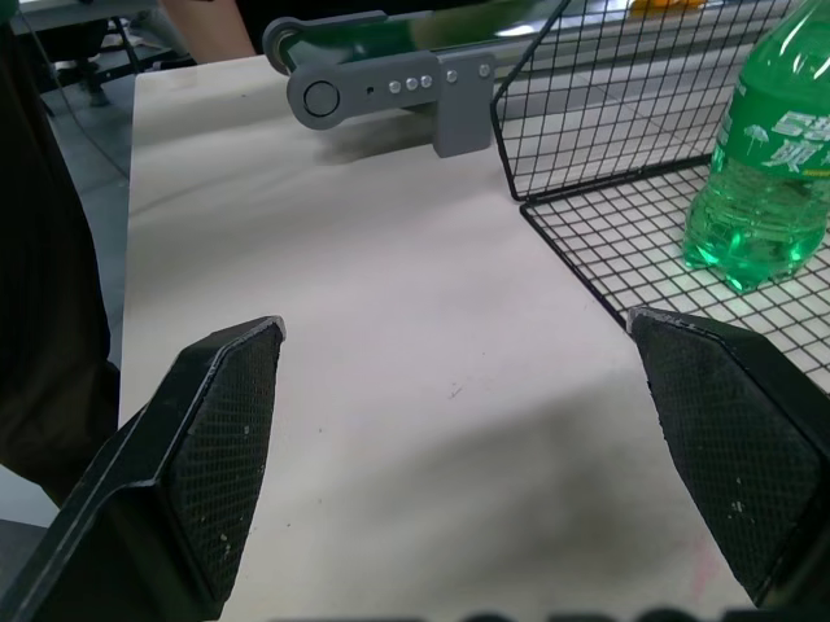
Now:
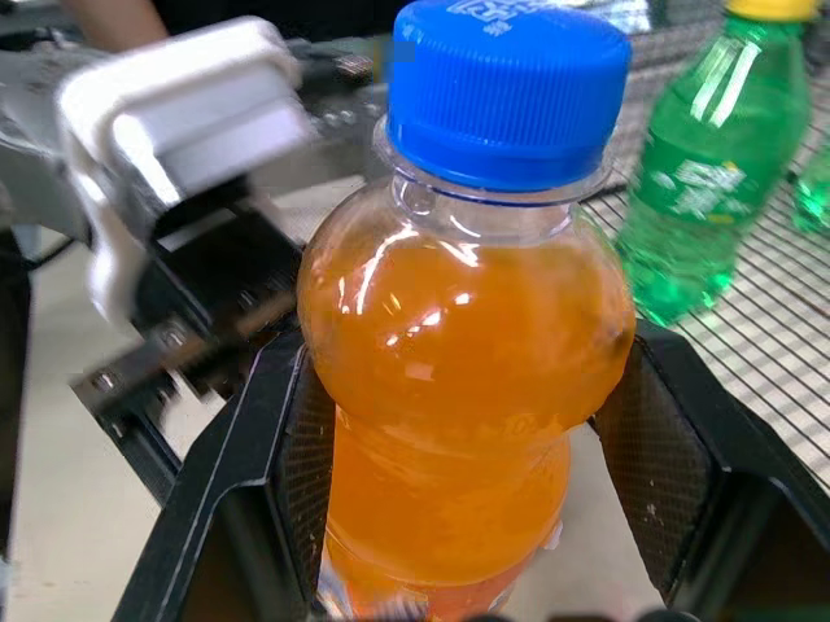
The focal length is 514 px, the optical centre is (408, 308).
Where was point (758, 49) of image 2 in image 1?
out of view
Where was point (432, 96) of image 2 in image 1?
out of view
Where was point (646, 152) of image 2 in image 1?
[736, 105]
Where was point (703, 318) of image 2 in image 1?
[783, 283]
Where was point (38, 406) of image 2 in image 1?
[131, 340]
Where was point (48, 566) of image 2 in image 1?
hidden
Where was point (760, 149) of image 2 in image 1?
out of view
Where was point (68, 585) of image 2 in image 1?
hidden
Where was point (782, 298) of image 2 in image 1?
out of view
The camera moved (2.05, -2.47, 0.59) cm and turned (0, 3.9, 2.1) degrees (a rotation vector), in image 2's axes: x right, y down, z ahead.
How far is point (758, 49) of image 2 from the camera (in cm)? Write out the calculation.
Match in image 1: out of view, so can't triangulate
Depth by eye ≈ 19.0 cm
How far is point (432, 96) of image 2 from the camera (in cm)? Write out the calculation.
Match in image 1: out of view, so can't triangulate
Depth by eye ≈ 5.6 cm
